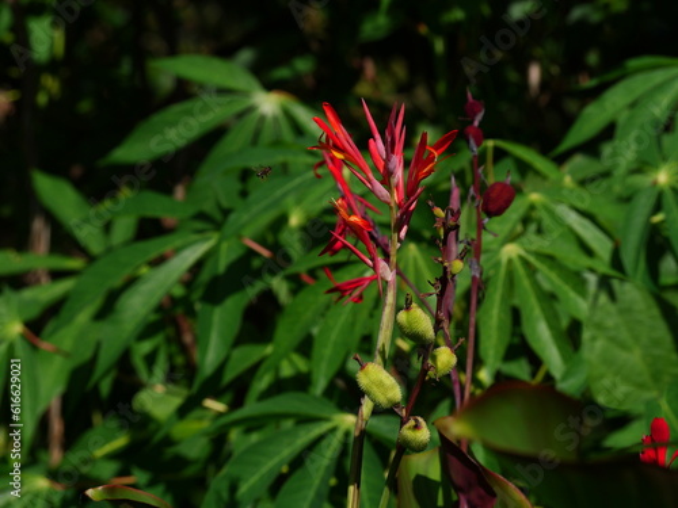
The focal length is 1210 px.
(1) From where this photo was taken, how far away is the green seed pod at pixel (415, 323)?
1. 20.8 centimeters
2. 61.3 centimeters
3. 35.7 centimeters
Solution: 2.
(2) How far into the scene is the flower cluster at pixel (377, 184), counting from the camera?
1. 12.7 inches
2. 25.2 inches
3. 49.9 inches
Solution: 2.
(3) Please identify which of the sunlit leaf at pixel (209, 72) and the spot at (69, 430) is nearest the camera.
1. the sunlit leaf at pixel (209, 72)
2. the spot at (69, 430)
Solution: 1.
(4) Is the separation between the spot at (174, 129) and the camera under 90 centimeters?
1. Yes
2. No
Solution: 2.
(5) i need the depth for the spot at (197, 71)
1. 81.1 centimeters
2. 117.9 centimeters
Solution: 2.
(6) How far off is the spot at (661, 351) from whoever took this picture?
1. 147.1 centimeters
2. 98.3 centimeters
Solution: 2.
